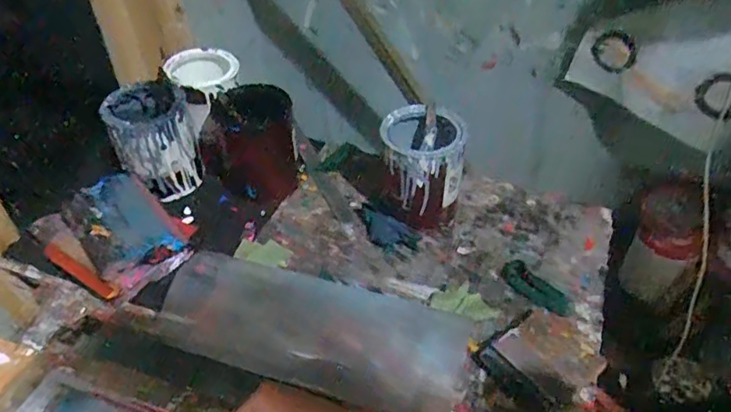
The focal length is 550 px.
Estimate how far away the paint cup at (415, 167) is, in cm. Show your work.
Edge pixels: (421, 104), (421, 229)
Actual span: about 17.0 cm
Span in the image = 229 - 104 = 125 px
Distance from the camera = focal length * actual span / span in the image = 550 * 17.0 / 125 = 74.8 cm
